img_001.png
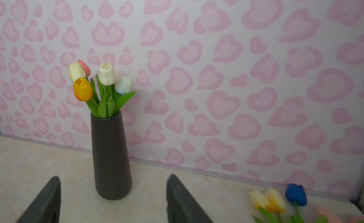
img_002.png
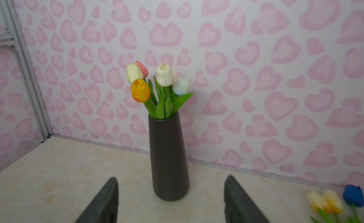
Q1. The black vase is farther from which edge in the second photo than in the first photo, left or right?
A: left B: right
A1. A: left

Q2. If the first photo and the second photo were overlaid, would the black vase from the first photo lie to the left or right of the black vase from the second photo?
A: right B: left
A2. B: left

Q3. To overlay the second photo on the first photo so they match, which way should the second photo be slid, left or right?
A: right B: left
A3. B: left

